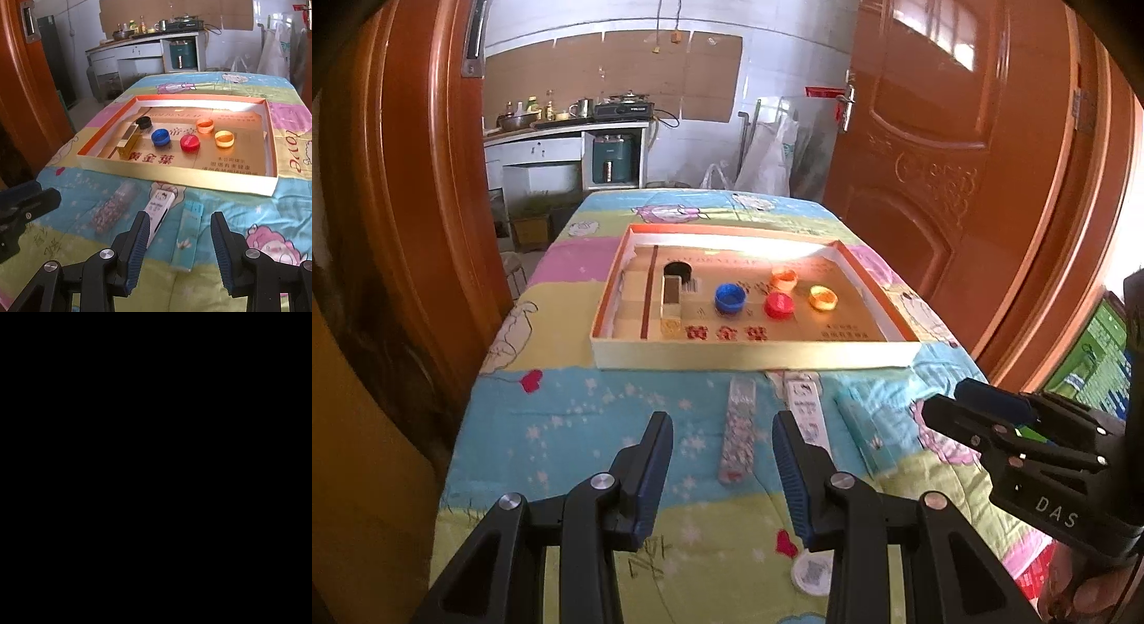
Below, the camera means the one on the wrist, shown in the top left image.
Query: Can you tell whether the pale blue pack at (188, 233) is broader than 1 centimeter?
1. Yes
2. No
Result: 1.
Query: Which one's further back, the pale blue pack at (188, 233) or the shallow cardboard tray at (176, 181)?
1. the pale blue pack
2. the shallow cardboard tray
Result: 2.
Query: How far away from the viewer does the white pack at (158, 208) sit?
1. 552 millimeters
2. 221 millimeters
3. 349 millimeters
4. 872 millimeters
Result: 2.
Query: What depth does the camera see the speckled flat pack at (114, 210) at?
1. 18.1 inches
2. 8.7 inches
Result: 2.
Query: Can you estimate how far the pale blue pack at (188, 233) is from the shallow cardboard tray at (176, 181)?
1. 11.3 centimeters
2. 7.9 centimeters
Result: 2.
